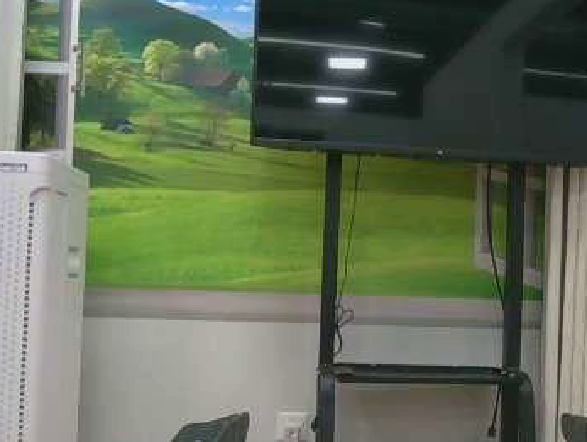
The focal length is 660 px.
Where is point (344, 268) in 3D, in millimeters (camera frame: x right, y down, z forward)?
(149, 137, 1898)

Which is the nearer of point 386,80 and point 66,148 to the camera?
point 386,80

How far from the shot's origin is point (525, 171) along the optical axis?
1784 mm

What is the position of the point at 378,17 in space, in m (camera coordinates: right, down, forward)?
(0.216, -0.508, 1.690)

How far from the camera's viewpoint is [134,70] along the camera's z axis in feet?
6.47

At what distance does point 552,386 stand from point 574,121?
0.72 meters

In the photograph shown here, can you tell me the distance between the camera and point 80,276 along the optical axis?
1655mm

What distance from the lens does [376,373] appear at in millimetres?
1726

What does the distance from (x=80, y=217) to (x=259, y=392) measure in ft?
2.23

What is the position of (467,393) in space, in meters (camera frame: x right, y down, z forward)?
(0.508, 0.503, 1.856)

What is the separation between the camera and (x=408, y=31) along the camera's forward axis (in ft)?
5.54

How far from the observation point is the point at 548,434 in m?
1.68

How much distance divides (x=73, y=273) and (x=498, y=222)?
1147mm

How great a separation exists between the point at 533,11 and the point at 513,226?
1.851ft

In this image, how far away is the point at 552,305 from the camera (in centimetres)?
175.3

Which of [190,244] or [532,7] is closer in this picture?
[532,7]

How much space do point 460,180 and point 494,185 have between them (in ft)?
0.33

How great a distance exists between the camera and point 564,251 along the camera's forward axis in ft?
5.80

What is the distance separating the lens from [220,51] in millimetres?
1966

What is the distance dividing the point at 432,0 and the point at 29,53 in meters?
1.12
